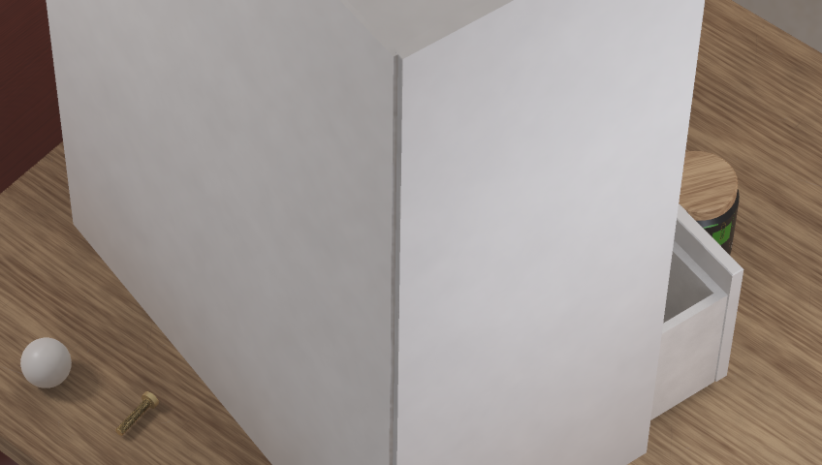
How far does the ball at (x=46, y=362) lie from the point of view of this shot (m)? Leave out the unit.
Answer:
2.56
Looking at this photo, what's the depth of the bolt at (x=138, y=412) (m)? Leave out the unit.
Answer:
2.56
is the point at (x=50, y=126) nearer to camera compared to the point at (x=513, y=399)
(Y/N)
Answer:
N
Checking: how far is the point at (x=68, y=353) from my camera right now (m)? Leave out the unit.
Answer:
2.58
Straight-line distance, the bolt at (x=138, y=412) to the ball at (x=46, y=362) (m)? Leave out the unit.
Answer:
0.09
